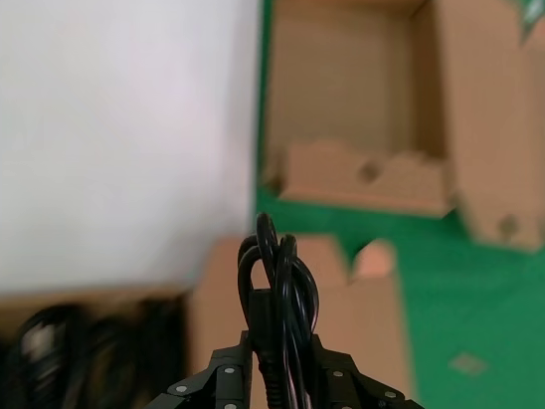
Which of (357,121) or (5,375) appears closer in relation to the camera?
(5,375)

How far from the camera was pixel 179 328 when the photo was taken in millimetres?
312

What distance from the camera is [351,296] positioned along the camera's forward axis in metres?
0.394

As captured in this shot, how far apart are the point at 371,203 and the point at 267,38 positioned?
8.32 inches

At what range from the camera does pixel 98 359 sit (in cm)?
28.9

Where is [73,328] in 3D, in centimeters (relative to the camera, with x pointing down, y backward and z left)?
(9.5, -29.2, 15.3)

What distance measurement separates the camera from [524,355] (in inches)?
17.26

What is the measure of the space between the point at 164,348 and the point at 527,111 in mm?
502

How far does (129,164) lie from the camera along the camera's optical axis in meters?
0.356

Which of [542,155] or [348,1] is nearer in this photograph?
[348,1]

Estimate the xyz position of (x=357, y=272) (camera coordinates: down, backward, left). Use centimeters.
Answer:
(6.9, -40.2, -8.6)

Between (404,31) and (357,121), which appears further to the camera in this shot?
(404,31)

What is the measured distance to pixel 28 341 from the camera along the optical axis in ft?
0.909

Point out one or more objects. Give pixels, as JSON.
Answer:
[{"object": "looped black power cable", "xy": [276, 289]}]

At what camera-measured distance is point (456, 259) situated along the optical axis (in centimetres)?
44.1

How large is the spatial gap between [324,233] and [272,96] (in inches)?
6.02

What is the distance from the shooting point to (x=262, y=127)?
0.398 m

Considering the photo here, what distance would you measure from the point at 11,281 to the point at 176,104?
0.698ft
